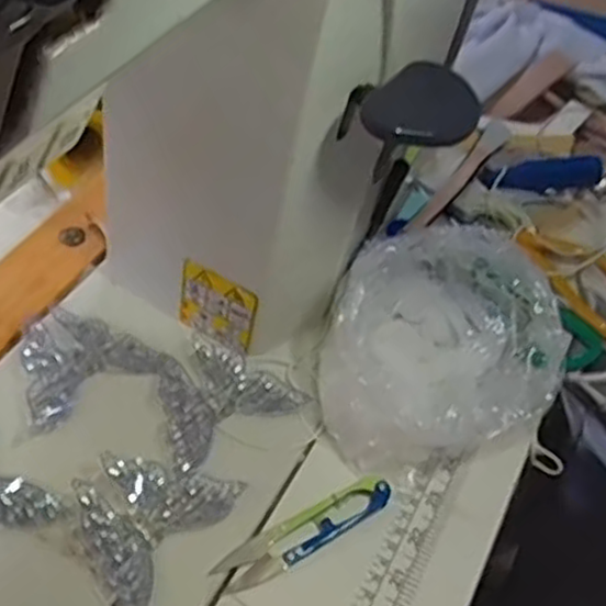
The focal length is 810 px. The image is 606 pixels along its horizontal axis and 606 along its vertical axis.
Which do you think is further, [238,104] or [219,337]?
[219,337]

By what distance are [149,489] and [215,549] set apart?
0.047 metres

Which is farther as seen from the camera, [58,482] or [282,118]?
[58,482]

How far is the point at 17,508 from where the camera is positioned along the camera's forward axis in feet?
1.353

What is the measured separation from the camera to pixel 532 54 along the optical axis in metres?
0.716

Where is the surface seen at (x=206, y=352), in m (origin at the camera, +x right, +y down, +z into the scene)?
(-0.057, 0.030, 0.484)

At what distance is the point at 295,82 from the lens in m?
0.351

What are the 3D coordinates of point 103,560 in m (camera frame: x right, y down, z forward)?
(-0.099, 0.128, 0.408)

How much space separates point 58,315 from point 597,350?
341 mm

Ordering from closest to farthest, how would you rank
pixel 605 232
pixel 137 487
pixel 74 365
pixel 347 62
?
pixel 347 62
pixel 137 487
pixel 74 365
pixel 605 232

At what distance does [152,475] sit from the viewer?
433mm

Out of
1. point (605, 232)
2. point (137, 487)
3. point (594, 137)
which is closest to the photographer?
point (137, 487)

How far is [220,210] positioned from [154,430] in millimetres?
129

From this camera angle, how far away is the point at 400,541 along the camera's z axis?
0.435 meters

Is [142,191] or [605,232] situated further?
[605,232]

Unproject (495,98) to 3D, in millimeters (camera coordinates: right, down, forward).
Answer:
(166, -176, 695)

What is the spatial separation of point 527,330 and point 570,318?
0.065 meters

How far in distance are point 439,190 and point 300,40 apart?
29.0 cm

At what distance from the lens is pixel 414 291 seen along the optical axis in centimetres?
50.3

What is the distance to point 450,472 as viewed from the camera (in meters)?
0.466

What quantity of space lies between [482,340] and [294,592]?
18.8 centimetres

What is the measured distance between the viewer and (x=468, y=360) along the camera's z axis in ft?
1.627

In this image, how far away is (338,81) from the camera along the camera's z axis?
14.15 inches
